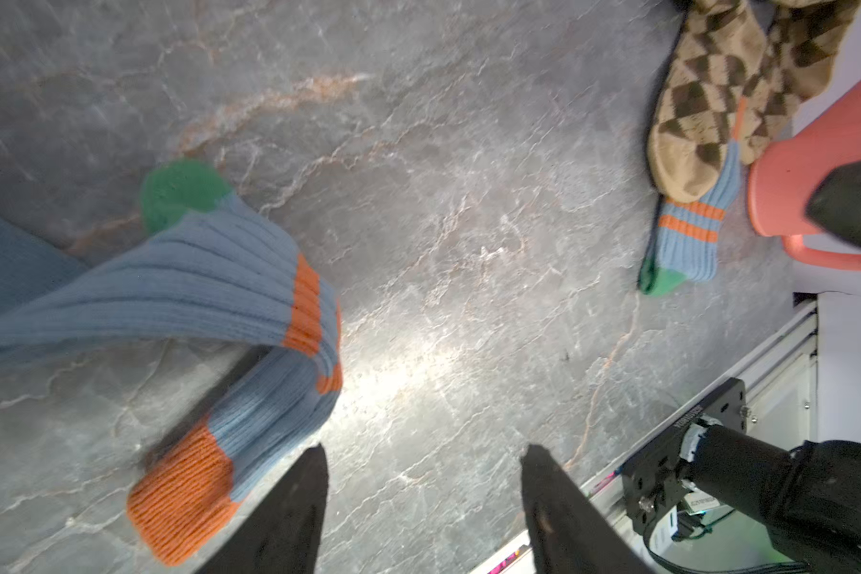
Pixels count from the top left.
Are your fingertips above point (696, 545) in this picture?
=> yes
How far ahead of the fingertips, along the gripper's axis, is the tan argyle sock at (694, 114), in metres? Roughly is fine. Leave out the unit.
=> 0.23
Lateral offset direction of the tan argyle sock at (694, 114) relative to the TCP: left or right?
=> right
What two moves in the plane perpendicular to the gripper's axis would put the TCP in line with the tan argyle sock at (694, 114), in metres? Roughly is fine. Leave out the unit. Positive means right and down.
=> 0.23, -0.08
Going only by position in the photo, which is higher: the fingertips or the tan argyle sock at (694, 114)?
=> the tan argyle sock at (694, 114)
